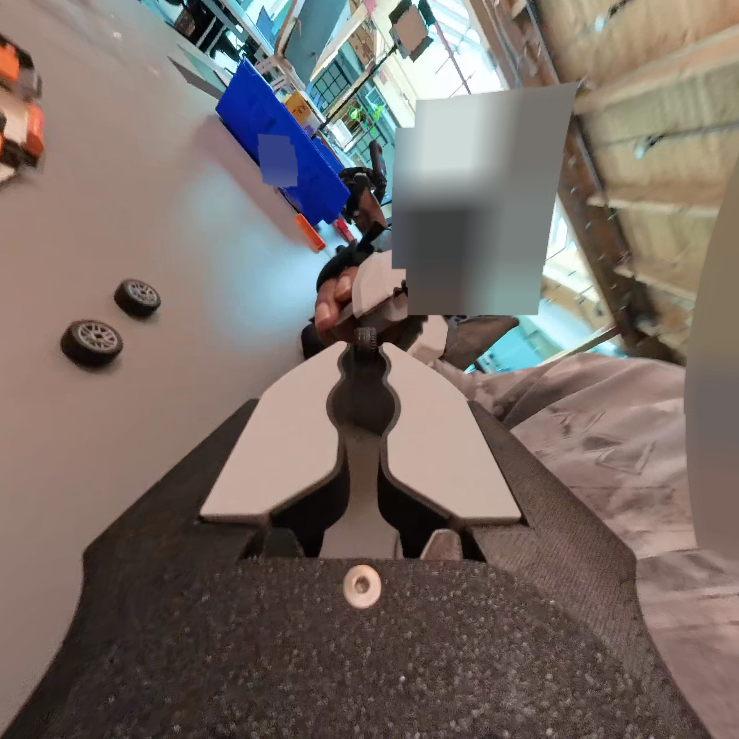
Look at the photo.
When you look at this photo, can you tell me which of the two, the spot at (536, 45) or the spot at (344, 275), is positioned farther away from the camera that took it?
the spot at (536, 45)
Estimate the camera's range to the spot at (414, 408). (Unit: mm)
~91 millimetres
Camera-to-spot at (692, 221) range (mm)?
~3562 millimetres
Is the spot at (312, 616) nearer to the camera than the spot at (580, 179), or the other way round?
the spot at (312, 616)
the depth at the spot at (108, 568) (mm)?
~53 millimetres
